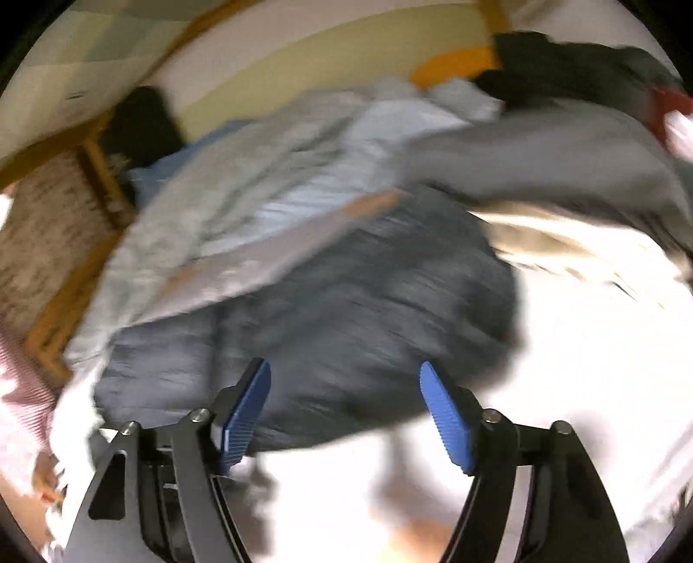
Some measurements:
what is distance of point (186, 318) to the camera Point (186, 318) sits about 0.30 m away.
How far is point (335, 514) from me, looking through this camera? 0.15 m.
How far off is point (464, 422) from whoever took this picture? Around 0.07 m.
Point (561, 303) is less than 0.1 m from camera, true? no
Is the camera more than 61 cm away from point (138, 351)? no
